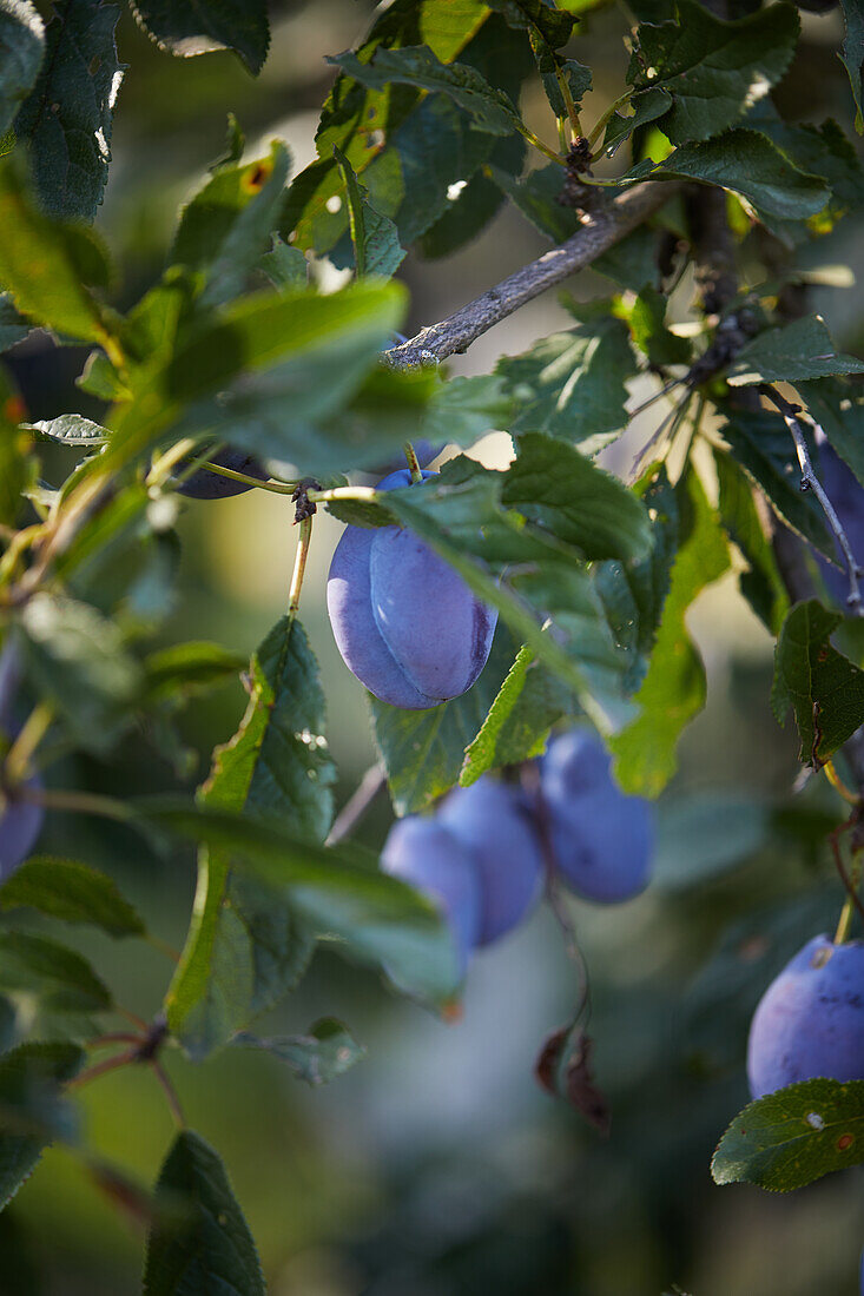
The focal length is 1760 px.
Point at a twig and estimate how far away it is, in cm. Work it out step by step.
Pixel: (533, 276)
Endpoints: (394, 367), (673, 183)
Span in pixels = √((673 - 394)² + (367 - 183)²) = 334 px
Physical span ≈ 7.5 cm
Depth = focal length × physical span / span in pixels = 1760 × 7.5 / 334 = 39.5 cm
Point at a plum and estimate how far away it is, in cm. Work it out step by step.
Pixel: (404, 614)
Endpoints: (358, 527), (447, 698)
Span in pixels = √((447 - 358)² + (698 - 527)²) = 193 px
Physical span ≈ 4.1 cm
Depth = focal length × physical span / span in pixels = 1760 × 4.1 / 193 = 37.4 cm
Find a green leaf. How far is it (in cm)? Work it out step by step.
Pixel: (229, 901)
Endpoints: (202, 1057), (298, 625)
Span in pixels = √((298 - 202)² + (1057 - 625)²) = 443 px
Physical span ≈ 8.8 cm
Depth = focal length × physical span / span in pixels = 1760 × 8.8 / 443 = 35.0 cm
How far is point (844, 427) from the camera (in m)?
0.44
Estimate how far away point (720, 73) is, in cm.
38.3
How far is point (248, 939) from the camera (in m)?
0.34
